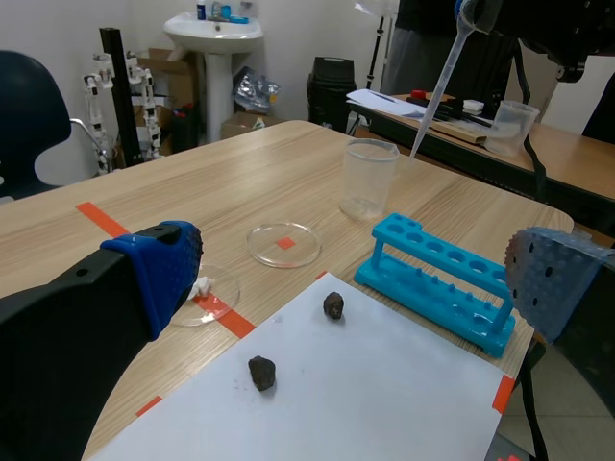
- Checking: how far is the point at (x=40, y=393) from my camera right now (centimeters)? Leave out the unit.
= 6.3
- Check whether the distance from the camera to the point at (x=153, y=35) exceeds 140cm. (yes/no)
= yes
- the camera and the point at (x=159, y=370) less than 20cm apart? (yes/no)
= no
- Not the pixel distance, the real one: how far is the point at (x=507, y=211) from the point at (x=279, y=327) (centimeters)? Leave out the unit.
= 44.7
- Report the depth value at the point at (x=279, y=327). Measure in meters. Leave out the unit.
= 0.360
